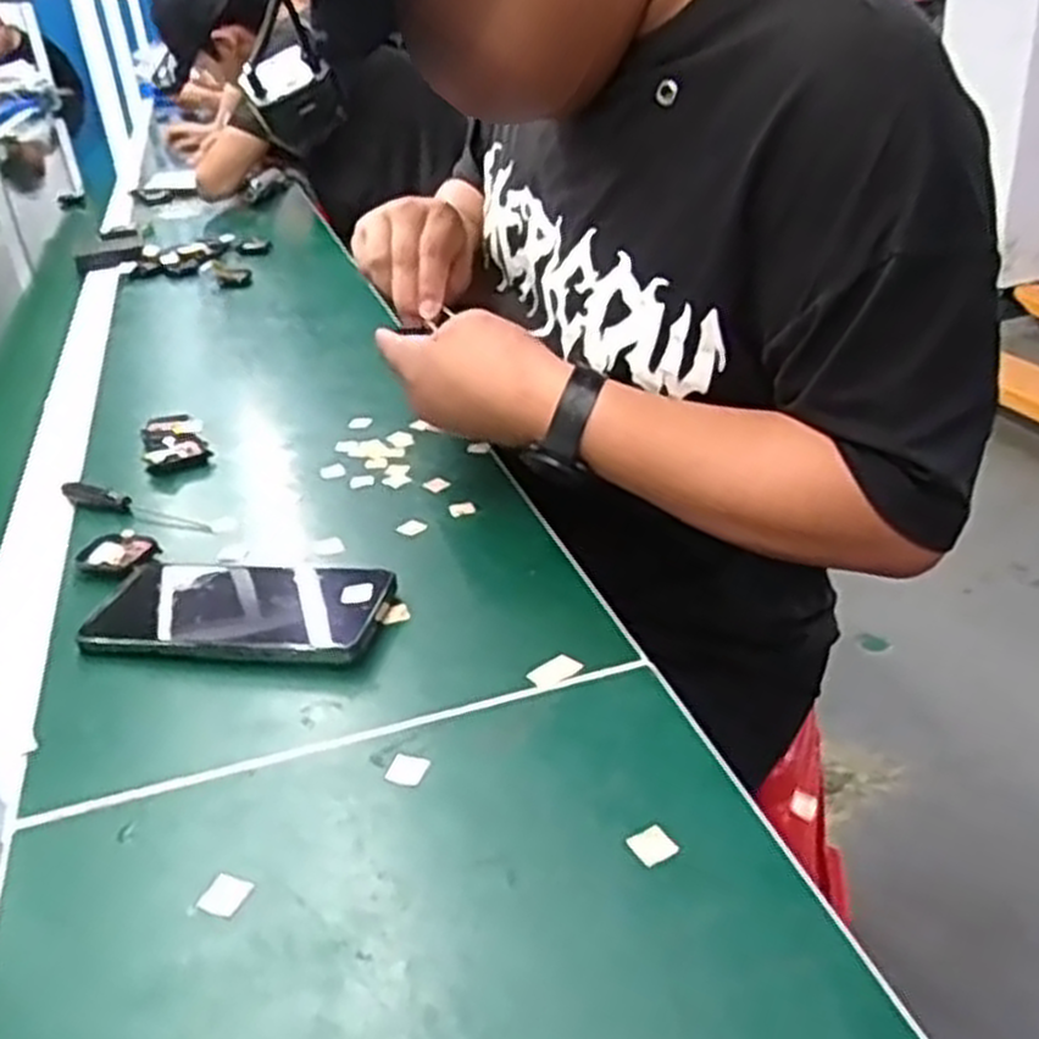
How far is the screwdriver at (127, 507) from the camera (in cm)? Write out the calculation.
Opposite edges: (61, 490), (212, 528)
Actual size parallel to the image plane ≈ 10.8 cm
Size in pixels = √((212 - 61)² + (528 - 490)²) = 156 px
Focal length ≈ 970 px
Depth = focal length · actual size / size in pixels = 970 · 10.8 / 156 = 67.2 cm
